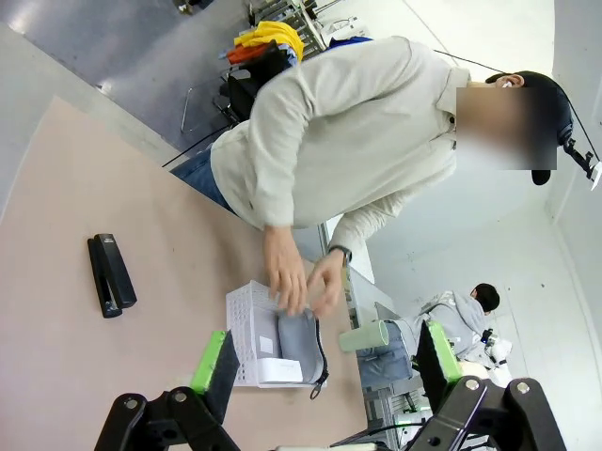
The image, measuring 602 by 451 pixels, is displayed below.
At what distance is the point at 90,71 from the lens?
4.151 feet

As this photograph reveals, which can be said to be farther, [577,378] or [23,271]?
[577,378]

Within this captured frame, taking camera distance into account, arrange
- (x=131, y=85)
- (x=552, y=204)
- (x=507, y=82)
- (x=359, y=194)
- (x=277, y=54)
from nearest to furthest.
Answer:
(x=507, y=82) → (x=359, y=194) → (x=131, y=85) → (x=277, y=54) → (x=552, y=204)

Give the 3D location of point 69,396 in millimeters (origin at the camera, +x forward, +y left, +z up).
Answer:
(326, 306, -198)

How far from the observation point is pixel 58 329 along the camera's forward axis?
0.351 m

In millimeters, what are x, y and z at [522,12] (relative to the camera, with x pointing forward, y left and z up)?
(2189, -2022, 2170)

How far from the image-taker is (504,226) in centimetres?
339.7

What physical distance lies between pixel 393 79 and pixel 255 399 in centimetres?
71.7

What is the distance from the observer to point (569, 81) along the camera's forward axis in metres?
1.618

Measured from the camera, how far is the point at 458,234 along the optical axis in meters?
3.648

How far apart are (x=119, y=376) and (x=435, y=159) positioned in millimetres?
787

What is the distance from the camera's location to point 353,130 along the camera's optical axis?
0.700 m

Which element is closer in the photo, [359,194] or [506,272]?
[359,194]

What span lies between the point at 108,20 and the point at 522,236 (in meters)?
4.153

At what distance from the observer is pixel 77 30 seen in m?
1.203

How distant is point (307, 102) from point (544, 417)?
0.617 m

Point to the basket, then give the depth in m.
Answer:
(245, 329), 0.649 m

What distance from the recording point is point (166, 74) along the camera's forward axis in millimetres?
1827
